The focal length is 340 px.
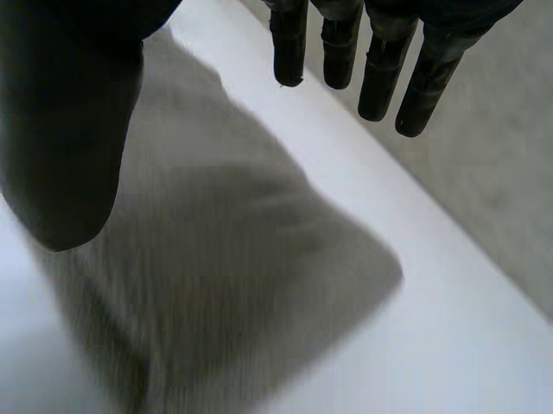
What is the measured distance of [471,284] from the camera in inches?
19.31

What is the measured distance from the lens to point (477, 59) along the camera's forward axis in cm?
53.7

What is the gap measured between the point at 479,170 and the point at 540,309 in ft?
0.77

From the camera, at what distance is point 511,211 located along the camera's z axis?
0.53m

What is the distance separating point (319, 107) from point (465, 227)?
325 mm

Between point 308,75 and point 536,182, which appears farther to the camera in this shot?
point 308,75

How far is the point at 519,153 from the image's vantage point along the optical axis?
516 mm

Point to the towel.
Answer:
(217,302)

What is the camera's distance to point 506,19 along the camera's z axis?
508 millimetres

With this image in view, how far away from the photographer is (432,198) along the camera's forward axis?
1.958ft

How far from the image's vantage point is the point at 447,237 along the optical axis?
1.755 feet

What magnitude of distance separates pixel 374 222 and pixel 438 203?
195 millimetres

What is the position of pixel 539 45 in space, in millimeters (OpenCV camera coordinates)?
(384, -230, 487)

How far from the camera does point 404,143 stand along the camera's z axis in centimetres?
62.3

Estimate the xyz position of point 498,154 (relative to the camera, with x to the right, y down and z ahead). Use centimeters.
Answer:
(35.6, -7.8, 53.3)

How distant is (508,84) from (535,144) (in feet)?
0.33

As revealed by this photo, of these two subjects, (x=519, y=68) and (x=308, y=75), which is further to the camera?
(x=308, y=75)
